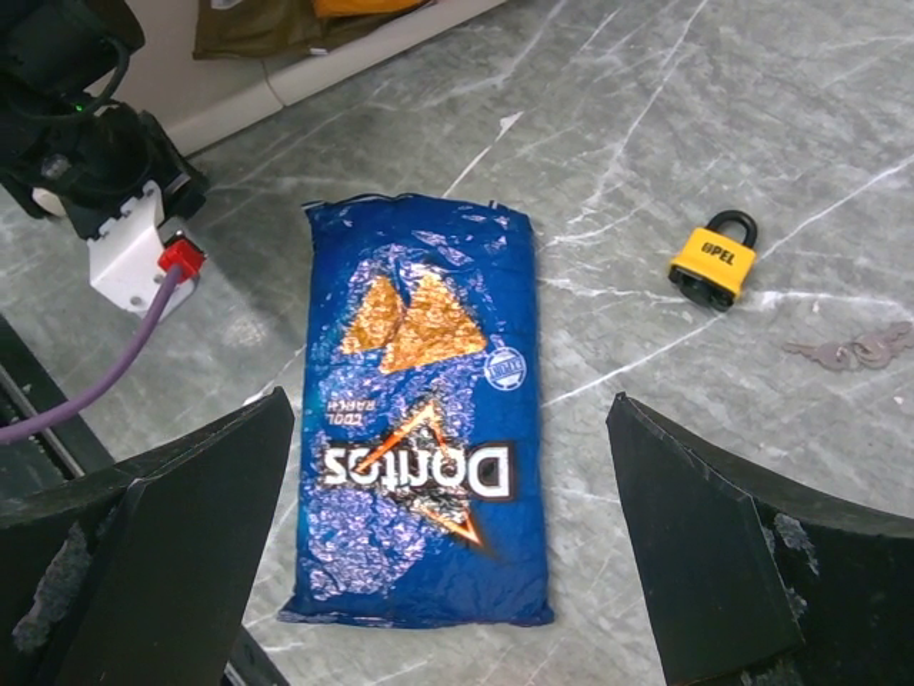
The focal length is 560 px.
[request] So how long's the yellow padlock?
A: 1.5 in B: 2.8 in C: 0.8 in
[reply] B: 2.8 in
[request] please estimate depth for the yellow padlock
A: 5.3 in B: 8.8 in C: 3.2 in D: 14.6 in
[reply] D: 14.6 in
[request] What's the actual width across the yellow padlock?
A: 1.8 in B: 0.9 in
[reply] A: 1.8 in
